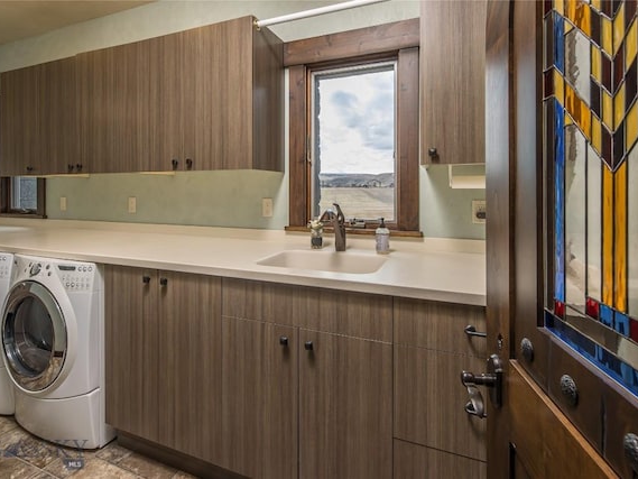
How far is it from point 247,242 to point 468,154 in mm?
1292

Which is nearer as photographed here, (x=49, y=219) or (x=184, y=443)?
(x=184, y=443)

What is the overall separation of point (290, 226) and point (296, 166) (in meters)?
0.33

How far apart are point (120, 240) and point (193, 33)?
122cm

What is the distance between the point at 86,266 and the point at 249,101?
1081 mm

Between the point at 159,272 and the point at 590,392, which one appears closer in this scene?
the point at 590,392

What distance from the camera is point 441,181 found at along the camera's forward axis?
198cm

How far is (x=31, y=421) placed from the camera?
202 centimetres

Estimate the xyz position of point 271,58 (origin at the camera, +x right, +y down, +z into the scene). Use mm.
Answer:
(-249, -951, 2161)

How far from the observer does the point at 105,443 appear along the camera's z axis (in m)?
1.97

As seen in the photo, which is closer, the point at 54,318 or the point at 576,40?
the point at 576,40

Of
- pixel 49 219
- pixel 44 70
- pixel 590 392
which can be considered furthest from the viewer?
pixel 49 219

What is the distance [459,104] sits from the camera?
1.57 metres

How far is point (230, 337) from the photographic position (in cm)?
159

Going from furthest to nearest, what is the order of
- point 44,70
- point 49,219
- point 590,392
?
point 49,219, point 44,70, point 590,392

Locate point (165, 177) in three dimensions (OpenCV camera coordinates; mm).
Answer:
(-1013, -407, 2690)

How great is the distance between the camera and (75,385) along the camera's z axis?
1866mm

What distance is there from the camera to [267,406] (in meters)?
1.53

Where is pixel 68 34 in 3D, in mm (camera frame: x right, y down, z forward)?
(-1926, -1580, 3126)

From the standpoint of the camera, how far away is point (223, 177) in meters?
2.50

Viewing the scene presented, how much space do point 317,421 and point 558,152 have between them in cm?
122

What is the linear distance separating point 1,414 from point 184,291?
1499 mm

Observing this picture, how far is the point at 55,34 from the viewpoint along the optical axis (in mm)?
3201
